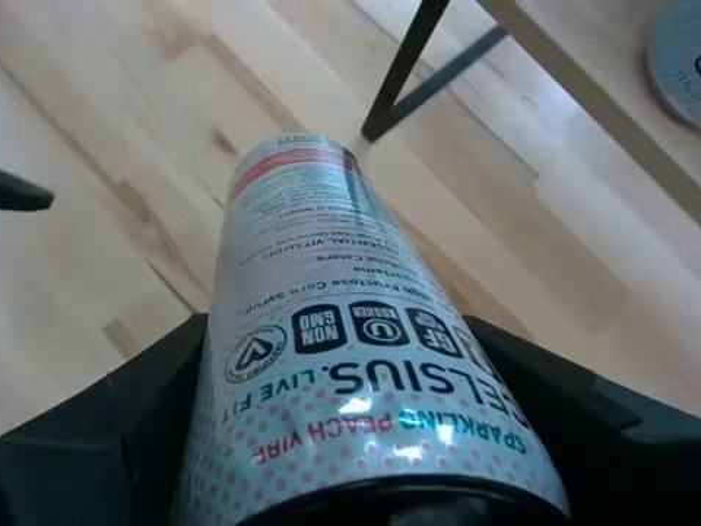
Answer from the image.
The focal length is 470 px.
Question: If I'm looking through this camera, how far away is the shelf post @ column 400, row 73? A rough figure will do. Say it as you would aloud.
Answer: Twenty-five centimetres

Question: I need the actual distance from the shelf post @ column 400, row 73 to the can @ column 349, row 322, not the on-screen one. A rough figure will do. Say it as you would aloud.
Answer: Twenty-one centimetres

Question: Less than 3.5 centimetres between the lens and point column 138, row 500? Write 1 for yes and 0 for no.
Answer: 0

Question: How distant is point column 586, row 27 from point column 10, row 135? A rough figure will do. Say it as you would aloud.
Answer: Thirty-one centimetres

Question: What's the camera's distance to the can @ column 349, row 322? A rough figure will do. Say it as you would aloud.
Answer: Seven centimetres

Question: Please determine how far apart point column 565, row 341 and point column 558, row 396 are. A rough figure will do. Say it as you would aloud.
Answer: Twenty-six centimetres

